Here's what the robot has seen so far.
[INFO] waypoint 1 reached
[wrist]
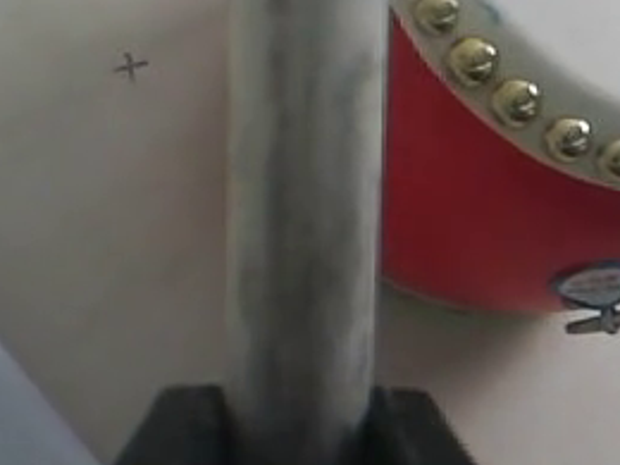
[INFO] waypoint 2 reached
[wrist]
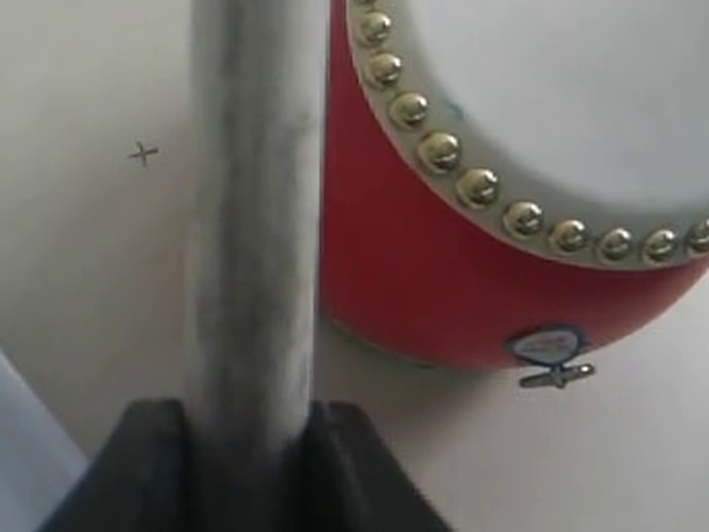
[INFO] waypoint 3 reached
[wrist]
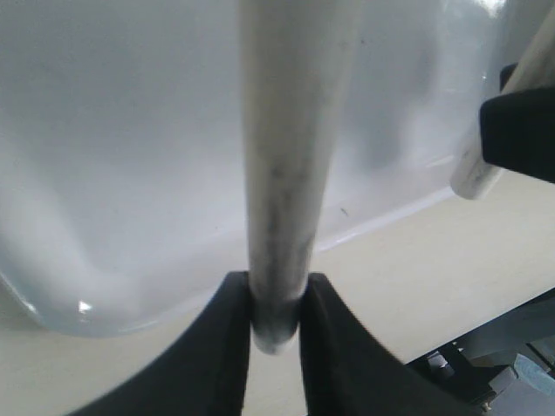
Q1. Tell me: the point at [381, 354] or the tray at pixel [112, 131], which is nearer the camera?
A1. The point at [381, 354].

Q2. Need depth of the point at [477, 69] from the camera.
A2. 160 mm.

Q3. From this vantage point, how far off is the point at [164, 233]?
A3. 141 mm.

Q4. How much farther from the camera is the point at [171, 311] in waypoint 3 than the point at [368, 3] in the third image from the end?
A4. 71 mm.

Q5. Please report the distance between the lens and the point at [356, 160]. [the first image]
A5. 101 mm.

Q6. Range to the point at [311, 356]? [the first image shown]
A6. 104 mm.

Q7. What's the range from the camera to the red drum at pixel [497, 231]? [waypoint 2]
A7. 242 mm.

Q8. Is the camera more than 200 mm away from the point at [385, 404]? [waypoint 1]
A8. No.

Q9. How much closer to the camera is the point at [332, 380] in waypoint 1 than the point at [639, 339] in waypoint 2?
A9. 259 mm.

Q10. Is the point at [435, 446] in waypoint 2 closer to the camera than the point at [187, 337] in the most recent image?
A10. No.

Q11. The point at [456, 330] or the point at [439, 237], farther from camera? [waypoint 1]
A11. The point at [456, 330].

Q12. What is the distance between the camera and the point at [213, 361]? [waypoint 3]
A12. 75 mm.

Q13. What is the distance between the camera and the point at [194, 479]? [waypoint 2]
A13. 110 mm.

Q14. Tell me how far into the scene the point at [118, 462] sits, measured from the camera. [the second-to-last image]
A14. 97 mm.

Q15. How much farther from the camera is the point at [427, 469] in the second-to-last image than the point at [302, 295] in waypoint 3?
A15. 211 mm.

